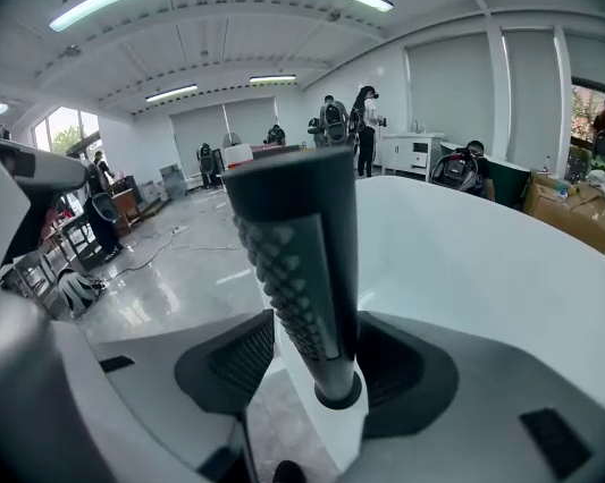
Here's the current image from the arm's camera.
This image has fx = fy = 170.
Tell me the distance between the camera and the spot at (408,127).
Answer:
2.97 m
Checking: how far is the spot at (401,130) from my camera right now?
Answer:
3.13 m
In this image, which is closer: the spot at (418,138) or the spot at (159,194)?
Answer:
The spot at (418,138)
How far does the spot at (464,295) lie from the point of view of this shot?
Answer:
0.54 m
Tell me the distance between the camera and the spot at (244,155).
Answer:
0.34 m
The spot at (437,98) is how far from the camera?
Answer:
2.15 m
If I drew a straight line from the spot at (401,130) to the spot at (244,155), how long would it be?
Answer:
4.35 m
